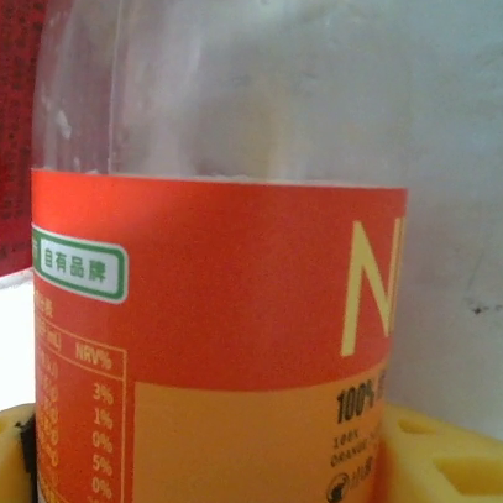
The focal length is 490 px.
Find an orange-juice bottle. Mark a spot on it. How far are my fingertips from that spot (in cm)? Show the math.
Where the fingertips would meet: pixel (202, 429), depth ≈ 9.3 cm
Orange-juice bottle: pixel (219, 192), depth ≈ 5.4 cm
Forward = object depth − fingertip depth = 5.4 − 9.3 = -3.9 cm
Right of the fingertips ≈ 0.2 cm
Down from the fingertips ≈ -4.1 cm
Distance = √(forward² + right² + down²) = √((-3.9)² + 0.2² + (-4.1)²) = 5.7 cm
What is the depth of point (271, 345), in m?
0.057
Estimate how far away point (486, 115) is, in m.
0.086
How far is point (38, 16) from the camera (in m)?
0.077
